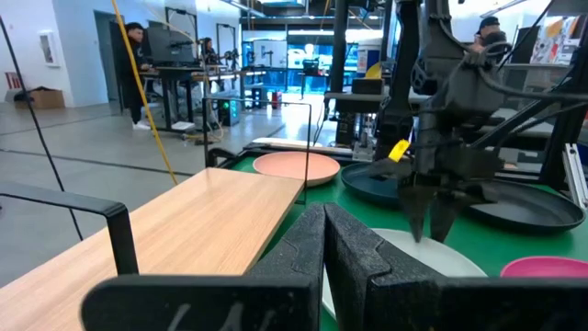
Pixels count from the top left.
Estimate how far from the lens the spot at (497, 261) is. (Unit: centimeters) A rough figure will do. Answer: Around 40 cm.
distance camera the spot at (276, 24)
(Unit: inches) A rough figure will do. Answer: Around 192 in.
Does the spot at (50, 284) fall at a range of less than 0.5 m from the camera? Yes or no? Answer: Yes.
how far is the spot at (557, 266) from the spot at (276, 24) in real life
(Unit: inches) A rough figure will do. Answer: Around 204 in.
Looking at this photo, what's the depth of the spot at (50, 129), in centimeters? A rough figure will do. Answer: Around 435 cm.
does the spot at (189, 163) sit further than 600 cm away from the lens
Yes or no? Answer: No.
